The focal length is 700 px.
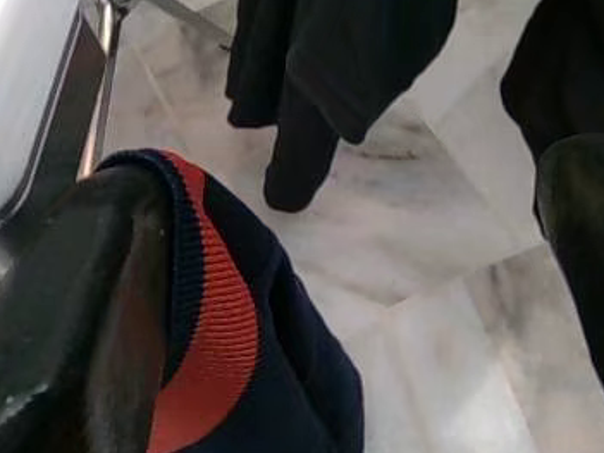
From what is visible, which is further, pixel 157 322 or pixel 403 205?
pixel 403 205

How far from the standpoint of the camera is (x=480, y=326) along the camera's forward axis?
0.901 m

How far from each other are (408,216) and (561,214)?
34.71 inches

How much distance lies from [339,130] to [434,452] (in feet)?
1.401

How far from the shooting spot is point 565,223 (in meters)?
0.094

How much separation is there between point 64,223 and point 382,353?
83.0 cm

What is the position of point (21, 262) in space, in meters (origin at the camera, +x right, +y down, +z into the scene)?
(-0.029, 0.004, 0.069)

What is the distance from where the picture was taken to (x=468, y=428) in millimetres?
842

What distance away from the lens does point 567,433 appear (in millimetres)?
845

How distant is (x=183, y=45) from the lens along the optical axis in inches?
43.02

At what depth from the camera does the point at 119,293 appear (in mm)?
67

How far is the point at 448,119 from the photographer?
1.056m

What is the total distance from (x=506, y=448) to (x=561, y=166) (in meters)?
0.808

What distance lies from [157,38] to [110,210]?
108.9cm

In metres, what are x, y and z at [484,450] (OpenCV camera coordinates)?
(0.208, 0.255, 0.831)

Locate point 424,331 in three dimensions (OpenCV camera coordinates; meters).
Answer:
(0.152, 0.130, 0.894)

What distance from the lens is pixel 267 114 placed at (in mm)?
777

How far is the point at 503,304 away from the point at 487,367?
89 mm

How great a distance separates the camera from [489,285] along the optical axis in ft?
3.046
